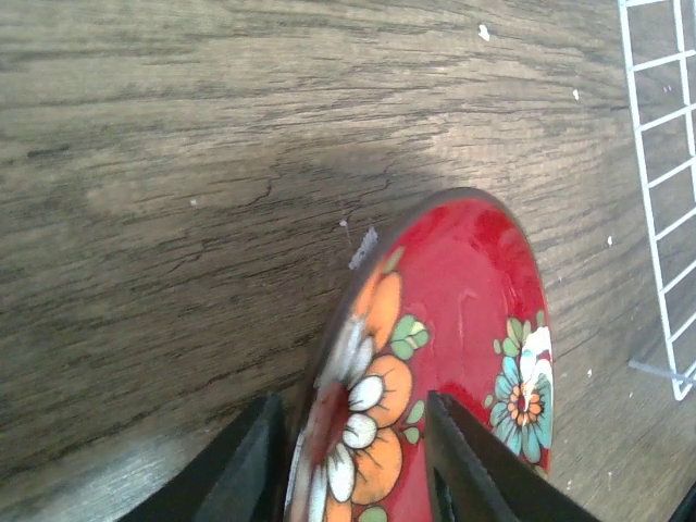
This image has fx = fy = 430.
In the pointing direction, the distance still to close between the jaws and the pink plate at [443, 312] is 5.2 cm.
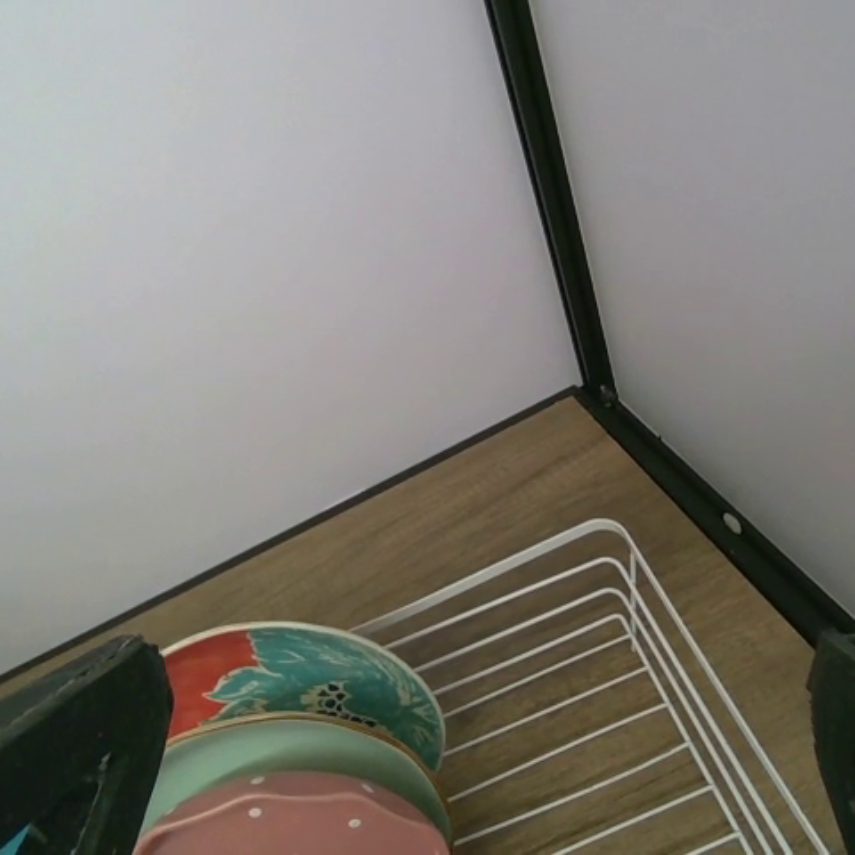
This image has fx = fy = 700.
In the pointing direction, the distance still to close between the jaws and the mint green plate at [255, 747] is 18.5 cm.
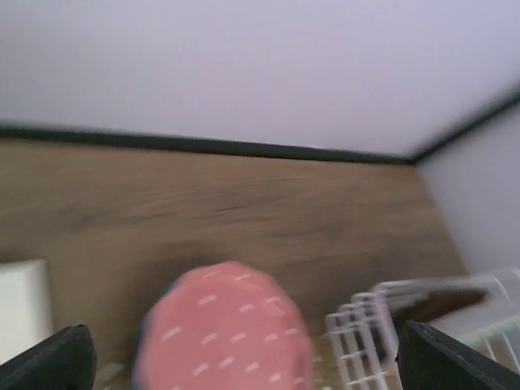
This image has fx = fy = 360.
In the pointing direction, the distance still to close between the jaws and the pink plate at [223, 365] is 18.4 cm.
